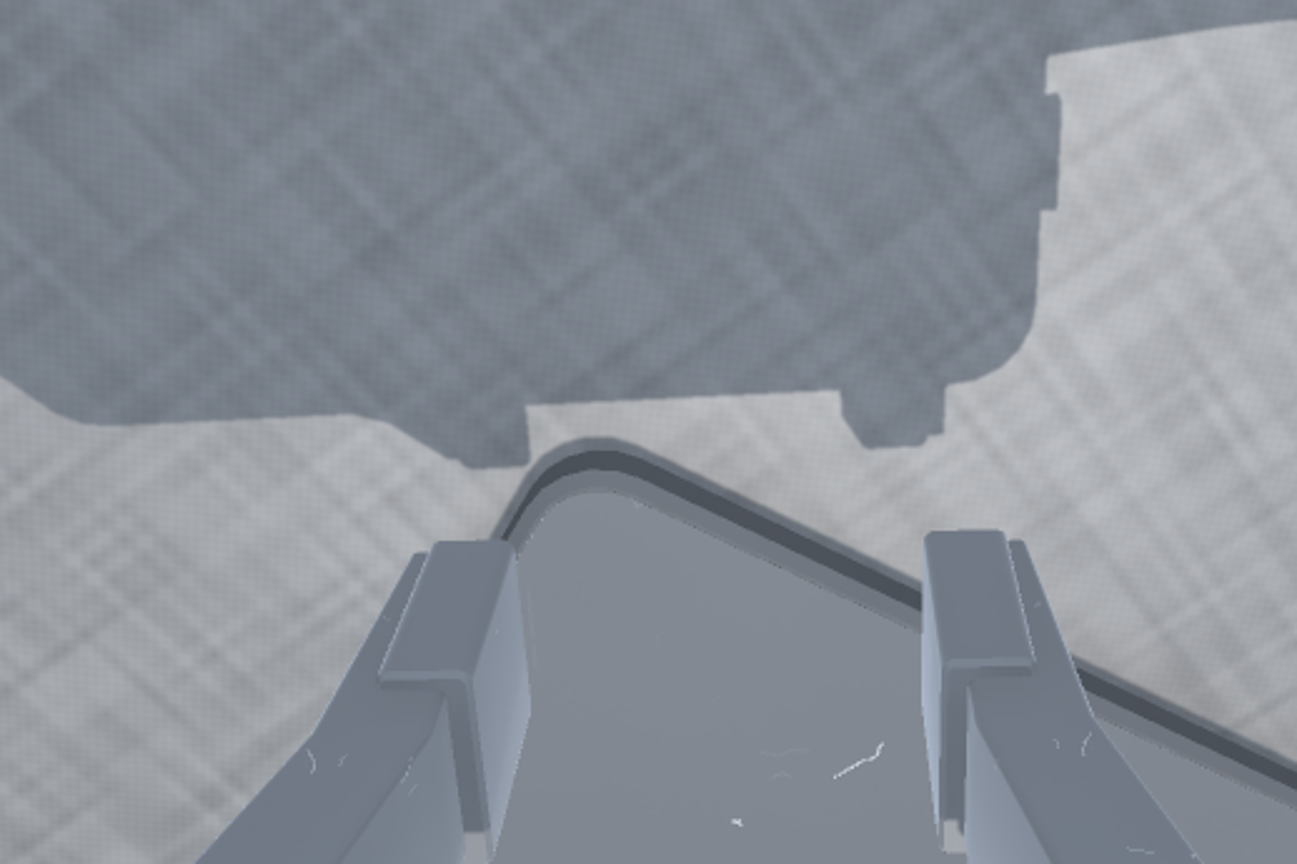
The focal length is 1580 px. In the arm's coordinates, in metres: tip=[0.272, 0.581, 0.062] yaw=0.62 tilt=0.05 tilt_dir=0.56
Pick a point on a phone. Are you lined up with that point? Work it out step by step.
Phone: pixel (807, 762)
Going straight down, the gripper lands at: (721, 434)
Offset right in the picture ≈ 0.009 m
Offset up in the picture ≈ -0.044 m
Picture right, in the arm's axes = (cos(yaw), sin(yaw)) = (cos(0.62), sin(0.62)) = (0.814, 0.581)
Picture up, in the arm's axes = (-sin(yaw), cos(yaw)) = (-0.581, 0.814)
Move = offset right × picture right + offset up × picture up = 0.009 × (0.814, 0.581) + (-0.044) × (-0.581, 0.814) = (0.033, -0.031) m
Target = tip + move = (0.272, 0.581) + (0.033, -0.031) = (0.305, 0.550) m
Length of the move = √(0.033² + (-0.031)²) = 0.045 m
Lined up (within 0.02 m)? 0.045 ≥ 0.02, so no
